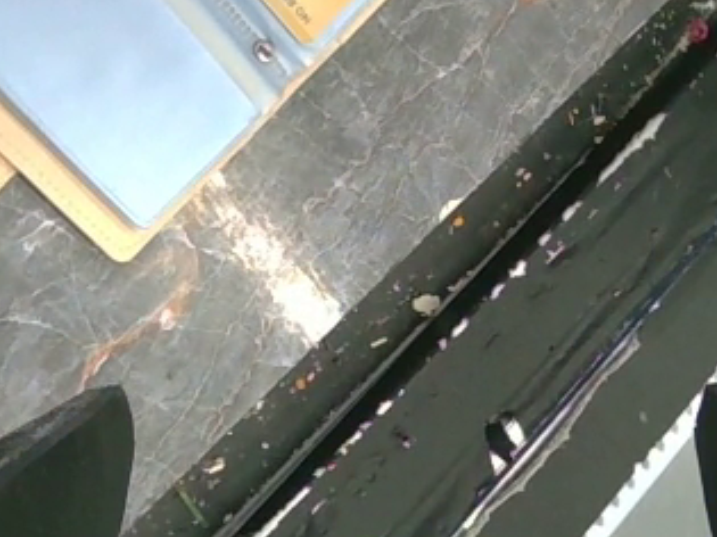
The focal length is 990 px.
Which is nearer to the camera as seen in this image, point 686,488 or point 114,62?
point 114,62

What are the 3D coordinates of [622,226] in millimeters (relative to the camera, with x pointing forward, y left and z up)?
(398, -108, 17)

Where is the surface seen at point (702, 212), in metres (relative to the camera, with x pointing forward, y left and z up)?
(0.418, -0.149, 0.024)

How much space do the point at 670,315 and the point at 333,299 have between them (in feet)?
0.526

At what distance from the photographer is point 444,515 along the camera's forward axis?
372 millimetres

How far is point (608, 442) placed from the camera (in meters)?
0.406

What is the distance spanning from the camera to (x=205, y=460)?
326 millimetres

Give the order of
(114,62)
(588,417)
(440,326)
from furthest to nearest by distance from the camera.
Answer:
(588,417)
(440,326)
(114,62)

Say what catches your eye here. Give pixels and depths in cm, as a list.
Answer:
- open tan leather-like card holder (60, 53): 28.0 cm

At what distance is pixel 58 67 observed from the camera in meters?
0.280

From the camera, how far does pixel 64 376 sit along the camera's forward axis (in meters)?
0.301

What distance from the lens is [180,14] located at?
0.295 metres

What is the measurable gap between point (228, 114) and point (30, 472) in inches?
8.10

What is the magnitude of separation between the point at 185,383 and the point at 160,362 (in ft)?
0.036

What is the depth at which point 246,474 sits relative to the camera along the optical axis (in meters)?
0.336

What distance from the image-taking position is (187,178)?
30.2cm

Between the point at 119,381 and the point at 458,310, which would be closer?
the point at 119,381
